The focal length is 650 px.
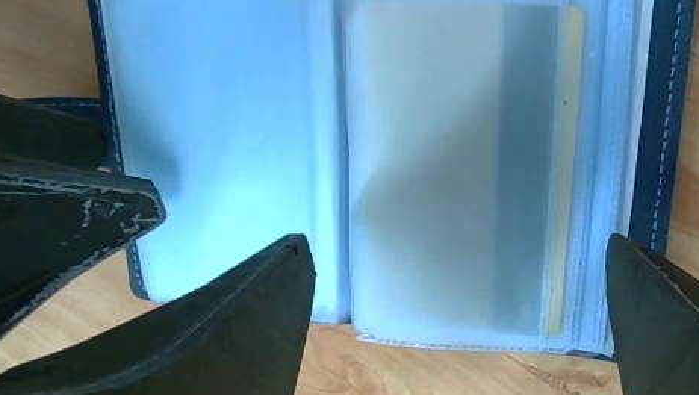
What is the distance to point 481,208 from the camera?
0.529ft

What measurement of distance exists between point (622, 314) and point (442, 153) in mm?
58

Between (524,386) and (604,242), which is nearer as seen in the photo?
(604,242)

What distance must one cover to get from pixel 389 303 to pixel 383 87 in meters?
0.06

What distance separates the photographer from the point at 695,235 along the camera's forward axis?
155 millimetres

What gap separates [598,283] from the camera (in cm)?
15.9

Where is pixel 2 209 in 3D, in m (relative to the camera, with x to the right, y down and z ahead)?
(-0.073, 0.002, 0.153)

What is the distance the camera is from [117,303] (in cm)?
23.0

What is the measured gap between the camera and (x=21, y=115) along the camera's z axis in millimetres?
186

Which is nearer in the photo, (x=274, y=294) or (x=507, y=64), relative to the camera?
(x=274, y=294)

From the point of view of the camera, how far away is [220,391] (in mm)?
100

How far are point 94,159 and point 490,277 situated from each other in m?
0.12

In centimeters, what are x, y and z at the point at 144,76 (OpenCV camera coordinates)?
(-5.3, -3.3, 18.3)

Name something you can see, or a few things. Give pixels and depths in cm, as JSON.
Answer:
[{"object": "grey card", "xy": [459, 149], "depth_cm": 15.8}, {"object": "tan card", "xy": [566, 164], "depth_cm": 15.2}]

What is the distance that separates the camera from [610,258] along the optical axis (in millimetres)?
136

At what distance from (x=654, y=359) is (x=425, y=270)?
0.244 ft

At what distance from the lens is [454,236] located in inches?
6.53

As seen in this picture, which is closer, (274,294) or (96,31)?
(274,294)
